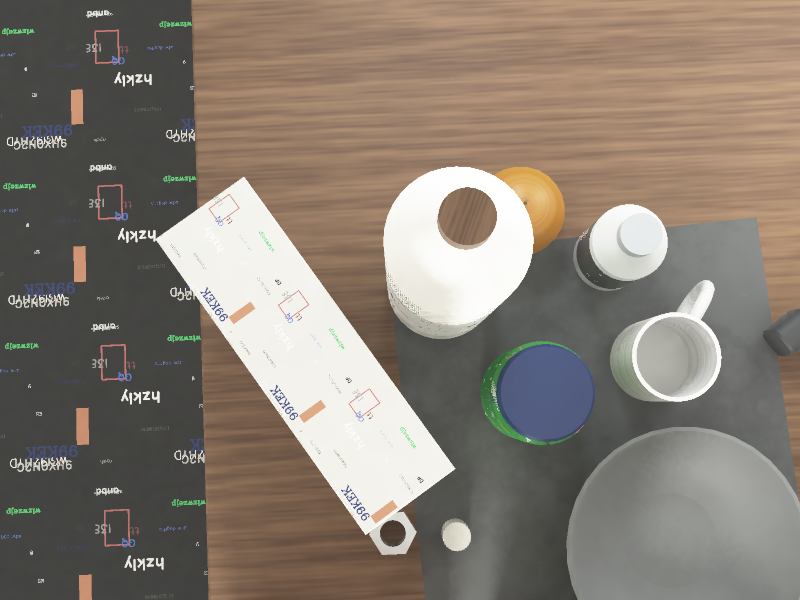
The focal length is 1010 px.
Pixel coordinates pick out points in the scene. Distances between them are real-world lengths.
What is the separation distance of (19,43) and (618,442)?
1442mm

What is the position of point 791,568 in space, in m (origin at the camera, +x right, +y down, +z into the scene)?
(0.296, 0.203, 0.760)

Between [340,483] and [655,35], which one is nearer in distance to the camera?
[340,483]

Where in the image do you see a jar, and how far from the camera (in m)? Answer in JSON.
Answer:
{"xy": [538, 393], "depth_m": 0.695}

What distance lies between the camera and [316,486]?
0.805 meters

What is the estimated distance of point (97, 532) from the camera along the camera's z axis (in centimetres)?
172.7

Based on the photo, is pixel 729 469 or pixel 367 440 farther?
pixel 729 469

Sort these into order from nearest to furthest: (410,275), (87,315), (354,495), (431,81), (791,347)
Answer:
(354,495)
(410,275)
(791,347)
(431,81)
(87,315)

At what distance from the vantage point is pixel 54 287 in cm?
176.8

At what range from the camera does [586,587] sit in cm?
76.6

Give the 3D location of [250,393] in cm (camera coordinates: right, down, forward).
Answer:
(-12.1, 7.5, 81.2)

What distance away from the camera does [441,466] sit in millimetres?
534

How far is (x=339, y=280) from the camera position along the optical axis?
821 millimetres

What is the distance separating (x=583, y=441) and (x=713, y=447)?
100 millimetres

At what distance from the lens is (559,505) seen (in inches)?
31.64

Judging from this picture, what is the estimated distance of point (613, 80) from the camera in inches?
33.01

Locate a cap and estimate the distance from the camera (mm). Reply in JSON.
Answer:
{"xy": [456, 534], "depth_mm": 776}

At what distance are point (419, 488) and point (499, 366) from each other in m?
0.200

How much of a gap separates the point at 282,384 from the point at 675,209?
427 mm
